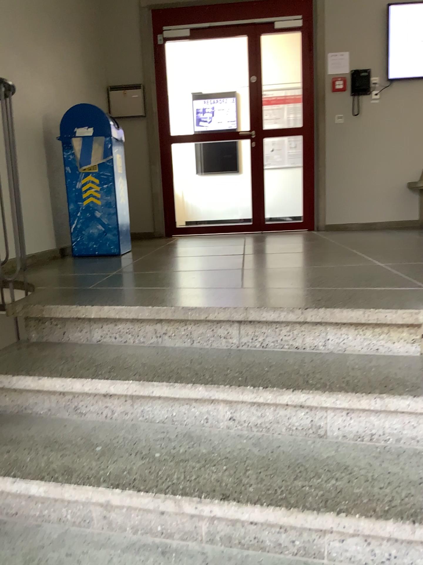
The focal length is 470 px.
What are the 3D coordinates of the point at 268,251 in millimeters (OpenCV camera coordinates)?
(398, -168, 3199)

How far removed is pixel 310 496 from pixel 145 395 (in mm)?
631

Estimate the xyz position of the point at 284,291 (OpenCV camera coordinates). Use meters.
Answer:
(0.30, 0.06, 1.92)

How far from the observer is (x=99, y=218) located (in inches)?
137

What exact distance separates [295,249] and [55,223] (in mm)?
1787

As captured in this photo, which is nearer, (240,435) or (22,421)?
(240,435)

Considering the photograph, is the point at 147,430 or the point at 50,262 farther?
the point at 50,262

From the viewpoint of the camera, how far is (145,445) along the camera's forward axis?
4.54ft

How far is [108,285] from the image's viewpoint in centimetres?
229

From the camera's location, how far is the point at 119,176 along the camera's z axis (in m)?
3.49

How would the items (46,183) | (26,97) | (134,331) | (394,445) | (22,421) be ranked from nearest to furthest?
(394,445) → (22,421) → (134,331) → (26,97) → (46,183)

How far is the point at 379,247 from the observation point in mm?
3209

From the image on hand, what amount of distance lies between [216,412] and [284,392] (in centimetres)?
23

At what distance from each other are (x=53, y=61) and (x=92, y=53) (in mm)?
1169

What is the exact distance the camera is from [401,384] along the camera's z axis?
137cm

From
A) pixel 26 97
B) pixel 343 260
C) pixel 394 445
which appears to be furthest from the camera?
pixel 26 97

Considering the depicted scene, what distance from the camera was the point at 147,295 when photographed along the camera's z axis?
1.96m

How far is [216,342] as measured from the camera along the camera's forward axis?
5.66 feet

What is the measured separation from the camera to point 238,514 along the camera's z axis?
44.3 inches

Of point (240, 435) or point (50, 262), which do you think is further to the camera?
point (50, 262)

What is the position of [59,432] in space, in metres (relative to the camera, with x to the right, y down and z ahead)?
(-0.48, 0.50, 1.49)

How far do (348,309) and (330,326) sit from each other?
3.4 inches

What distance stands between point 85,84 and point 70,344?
335cm
